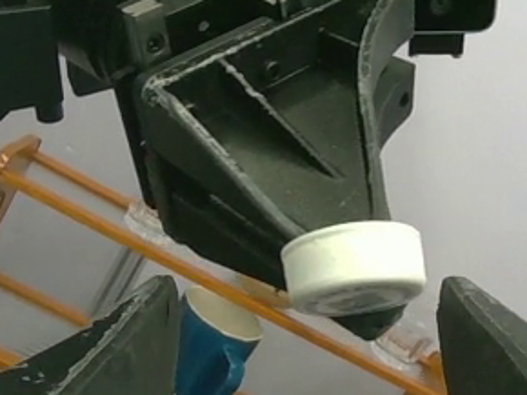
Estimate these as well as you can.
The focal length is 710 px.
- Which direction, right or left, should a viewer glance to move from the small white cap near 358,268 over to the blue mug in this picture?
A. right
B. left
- B
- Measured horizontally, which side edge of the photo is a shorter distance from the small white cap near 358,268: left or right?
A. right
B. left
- A
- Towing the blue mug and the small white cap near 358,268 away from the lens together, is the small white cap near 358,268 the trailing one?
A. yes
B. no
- A
